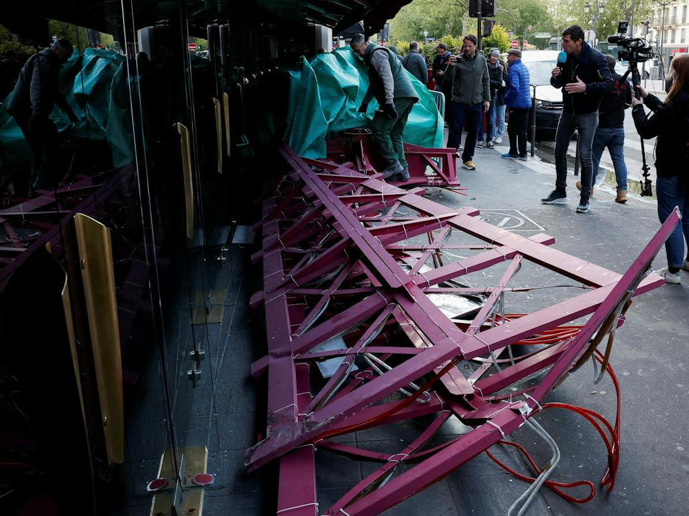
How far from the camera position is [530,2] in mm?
67656

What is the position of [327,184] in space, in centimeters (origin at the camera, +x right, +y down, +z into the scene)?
(-16, -75, 695)

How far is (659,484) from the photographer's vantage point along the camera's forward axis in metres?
3.11

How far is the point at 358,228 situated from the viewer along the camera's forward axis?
5010 millimetres

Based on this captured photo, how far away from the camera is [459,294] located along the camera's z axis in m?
5.15

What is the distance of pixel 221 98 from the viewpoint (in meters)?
5.84

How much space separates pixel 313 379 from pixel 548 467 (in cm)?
162

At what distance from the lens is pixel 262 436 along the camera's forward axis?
3601 mm

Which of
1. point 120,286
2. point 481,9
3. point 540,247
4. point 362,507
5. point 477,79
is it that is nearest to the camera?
point 120,286

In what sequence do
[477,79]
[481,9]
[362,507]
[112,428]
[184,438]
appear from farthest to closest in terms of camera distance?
[481,9] → [477,79] → [184,438] → [362,507] → [112,428]

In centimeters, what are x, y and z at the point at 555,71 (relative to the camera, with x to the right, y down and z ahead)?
(248, -220, 779)

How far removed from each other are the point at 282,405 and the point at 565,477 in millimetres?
1397

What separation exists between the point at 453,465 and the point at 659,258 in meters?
4.60

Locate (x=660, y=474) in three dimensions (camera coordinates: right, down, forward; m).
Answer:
(1.52, 1.05, 3.18)

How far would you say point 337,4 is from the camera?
11.4 m

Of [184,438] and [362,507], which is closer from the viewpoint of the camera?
[362,507]

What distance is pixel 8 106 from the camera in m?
1.36

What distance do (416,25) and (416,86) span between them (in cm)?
5442

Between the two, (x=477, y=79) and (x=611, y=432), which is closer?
(x=611, y=432)

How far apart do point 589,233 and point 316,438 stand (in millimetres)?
5192

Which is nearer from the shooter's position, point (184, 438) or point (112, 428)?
point (112, 428)

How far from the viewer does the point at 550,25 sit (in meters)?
70.0

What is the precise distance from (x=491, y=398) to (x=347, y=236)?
6.41 feet
